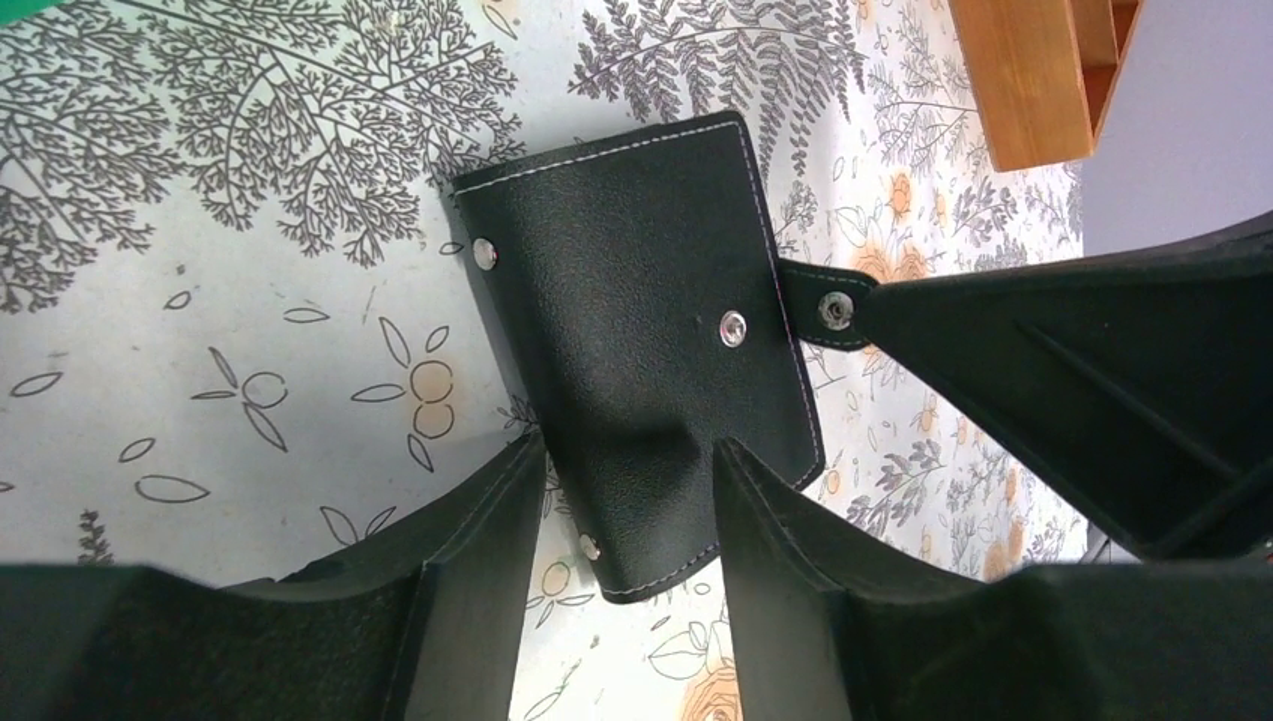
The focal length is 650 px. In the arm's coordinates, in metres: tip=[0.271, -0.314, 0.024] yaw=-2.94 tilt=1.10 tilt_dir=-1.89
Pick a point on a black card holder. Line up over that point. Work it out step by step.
Black card holder: pixel (620, 233)
Going straight down, the gripper lands at: (630, 448)
Gap right in the image ≈ -0.005 m
Gap up in the image ≈ 0.049 m
Image right, in the arm's axes = (cos(yaw), sin(yaw)) = (cos(-2.94), sin(-2.94)) = (-0.980, -0.200)
Image up, in the arm's axes = (-sin(yaw), cos(yaw)) = (0.200, -0.980)
Move = gap right * image right + gap up * image up = -0.005 * (-0.980, -0.200) + 0.049 * (0.200, -0.980) = (0.015, -0.047) m
New position = tip + move = (0.271, -0.314) + (0.015, -0.047) = (0.286, -0.361) m
Distance to move = sqrt(0.015^2 + (-0.047)^2) = 0.049 m
Lined up already (within 0.02 m)? 0.049 >= 0.02, so no
